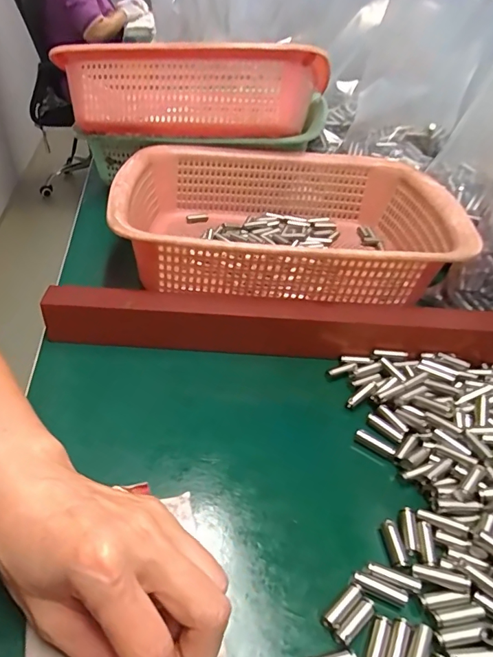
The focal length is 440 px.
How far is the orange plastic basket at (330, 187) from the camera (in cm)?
42.2
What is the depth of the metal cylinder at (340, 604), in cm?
21.2
